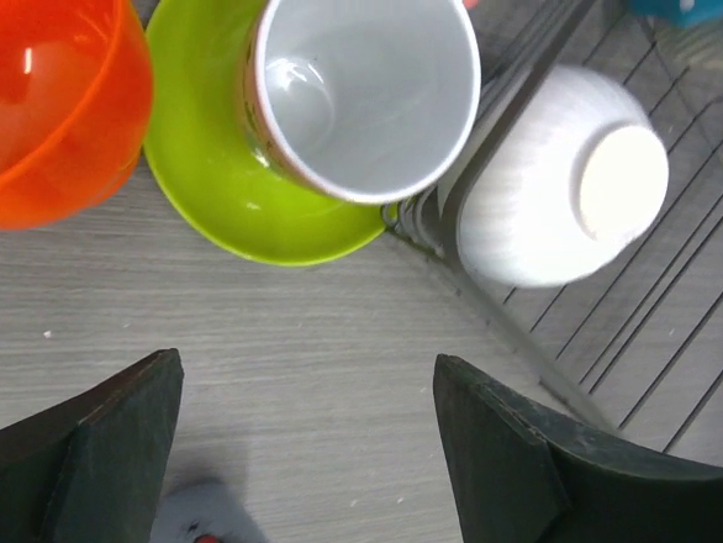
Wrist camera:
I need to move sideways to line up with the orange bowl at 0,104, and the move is 0.122 metres left.
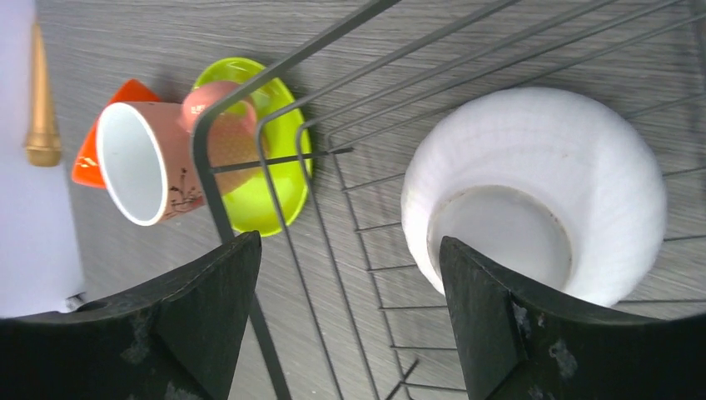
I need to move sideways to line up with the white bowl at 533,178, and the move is 0.065 metres right.
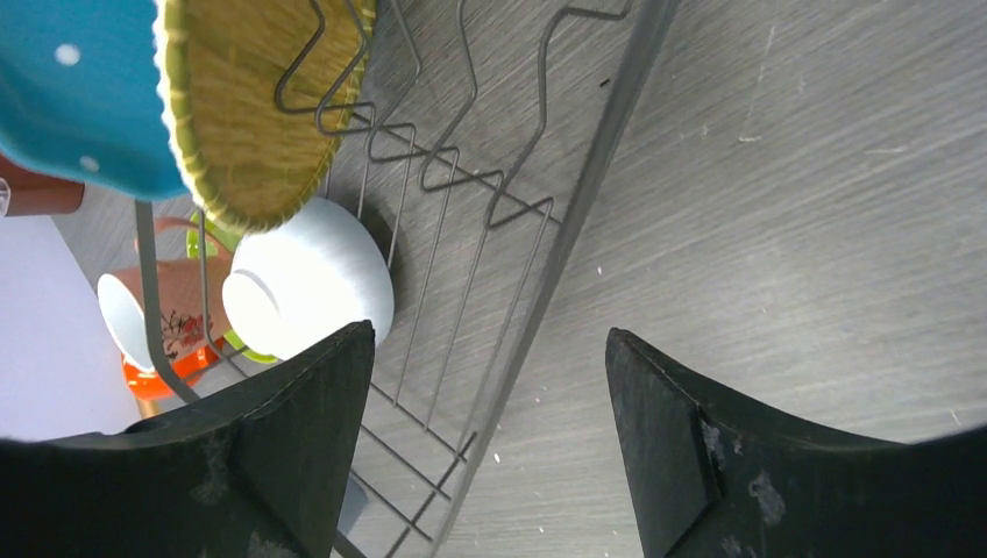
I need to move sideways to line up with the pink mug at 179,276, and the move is 0.241 metres left.
